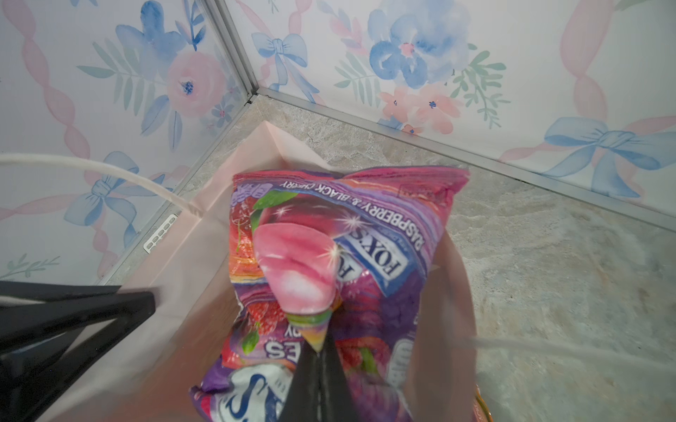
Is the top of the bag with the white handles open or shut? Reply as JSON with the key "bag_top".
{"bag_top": "open"}

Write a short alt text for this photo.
A Fox's raspberry and black cherry packet at a gripper's fingers, over a carrier bag on a stone-patterned surface.

Estimate the real-world distance between the pink-purple packet seen at (344, 257) and point (449, 164). [centimetres] A rough figure will do. Write numbers in words.
forty-two centimetres

Which is closer: point (168, 240), the pink-purple packet seen at (344, 257)?
the pink-purple packet seen at (344, 257)

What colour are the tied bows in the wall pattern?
Light blue

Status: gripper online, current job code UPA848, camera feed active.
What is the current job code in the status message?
The current job code is UPA848.

